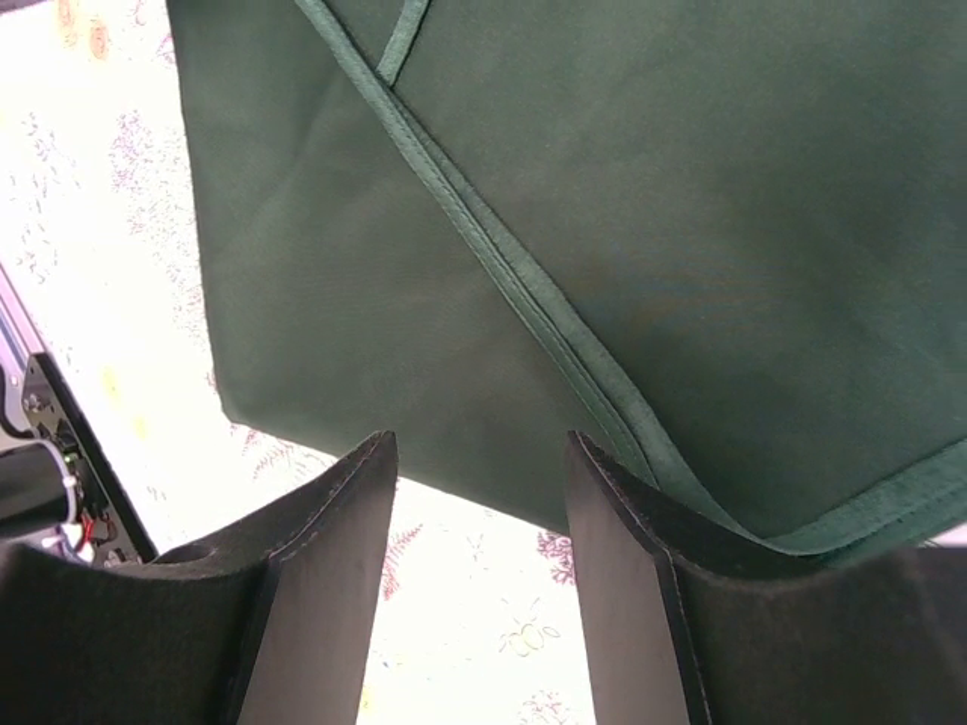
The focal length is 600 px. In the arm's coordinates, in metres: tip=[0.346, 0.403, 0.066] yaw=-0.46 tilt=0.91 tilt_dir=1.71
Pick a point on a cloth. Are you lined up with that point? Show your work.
Cloth: at (478, 642)
Spot straight below the gripper: (566, 411)
Error right in the image ~ -0.038 m
Error up in the image ~ -0.097 m
Image right, in the arm's axes = (cos(yaw), sin(yaw)) = (cos(-0.46), sin(-0.46)) = (0.896, -0.444)
Image up, in the arm's axes = (-sin(yaw), cos(yaw)) = (0.444, 0.896)
Move = error right * image right + error up * image up = -0.038 * (0.896, -0.444) + (-0.097) * (0.444, 0.896) = (-0.077, -0.070) m
New position = tip + move = (0.346, 0.403) + (-0.077, -0.070) = (0.269, 0.333) m
Length of the move = sqrt((-0.077)**2 + (-0.070)**2) = 0.104 m
Lined up (within 0.02 m)? 0.104 >= 0.02, so no
